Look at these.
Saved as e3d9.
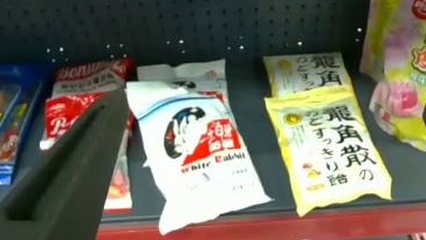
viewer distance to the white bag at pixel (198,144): 47 centimetres.
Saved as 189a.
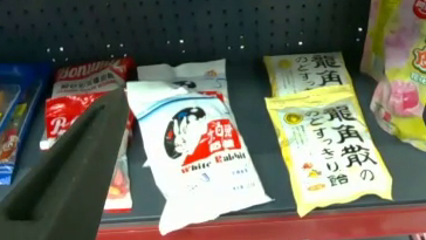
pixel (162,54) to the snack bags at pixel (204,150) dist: 22 centimetres.
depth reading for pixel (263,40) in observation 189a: 60 centimetres.
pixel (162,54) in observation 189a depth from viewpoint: 62 centimetres.
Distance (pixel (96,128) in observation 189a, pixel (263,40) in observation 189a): 52 centimetres.
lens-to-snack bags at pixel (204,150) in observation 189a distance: 46 centimetres.
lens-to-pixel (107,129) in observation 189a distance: 11 centimetres.
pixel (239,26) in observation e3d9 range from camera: 58 centimetres.
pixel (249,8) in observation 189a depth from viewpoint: 56 centimetres.
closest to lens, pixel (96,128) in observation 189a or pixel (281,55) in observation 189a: Pixel (96,128) in observation 189a.
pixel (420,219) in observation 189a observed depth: 44 centimetres.
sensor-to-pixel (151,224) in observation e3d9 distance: 45 centimetres.
